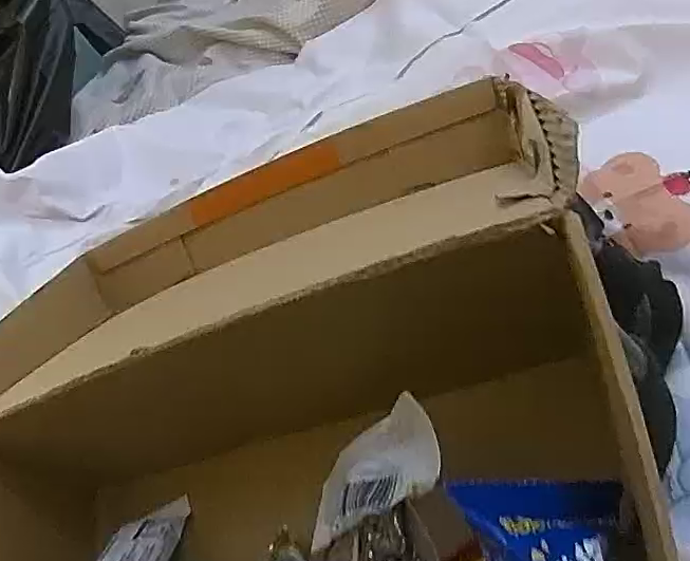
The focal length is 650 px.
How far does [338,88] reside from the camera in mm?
694

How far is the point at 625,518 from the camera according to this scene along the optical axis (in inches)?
7.10

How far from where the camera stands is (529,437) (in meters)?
0.257

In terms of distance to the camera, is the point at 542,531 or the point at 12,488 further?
the point at 12,488

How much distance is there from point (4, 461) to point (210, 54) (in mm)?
748

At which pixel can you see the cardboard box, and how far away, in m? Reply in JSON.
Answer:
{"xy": [617, 381], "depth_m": 0.159}

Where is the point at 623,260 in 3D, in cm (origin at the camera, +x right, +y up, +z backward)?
(13.0, 1.5, -28.7)

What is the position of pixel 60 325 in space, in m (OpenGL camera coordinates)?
(-0.173, -0.023, -0.373)

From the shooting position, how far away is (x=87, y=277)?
0.415 metres

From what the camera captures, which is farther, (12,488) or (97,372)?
(12,488)

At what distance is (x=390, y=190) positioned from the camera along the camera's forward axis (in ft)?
1.230

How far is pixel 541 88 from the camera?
46.1 cm

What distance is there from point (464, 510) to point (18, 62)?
2.524ft

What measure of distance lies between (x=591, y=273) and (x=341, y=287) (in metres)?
0.078

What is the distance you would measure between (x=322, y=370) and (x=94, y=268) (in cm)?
23.6

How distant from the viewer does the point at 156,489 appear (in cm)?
31.9

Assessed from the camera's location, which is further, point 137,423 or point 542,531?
point 137,423

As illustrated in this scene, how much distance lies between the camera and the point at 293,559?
26.1 cm
